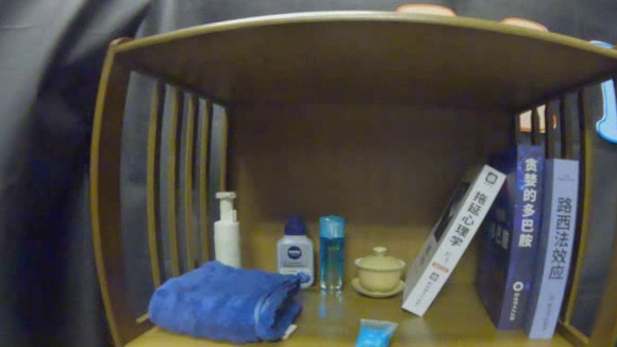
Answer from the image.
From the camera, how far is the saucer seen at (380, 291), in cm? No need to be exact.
49

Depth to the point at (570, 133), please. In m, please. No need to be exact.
0.35

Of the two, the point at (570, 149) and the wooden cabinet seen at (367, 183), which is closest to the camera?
point at (570, 149)

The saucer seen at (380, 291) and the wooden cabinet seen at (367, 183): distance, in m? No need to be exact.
0.22

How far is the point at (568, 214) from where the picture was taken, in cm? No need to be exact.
31

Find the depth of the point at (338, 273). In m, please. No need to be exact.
0.54

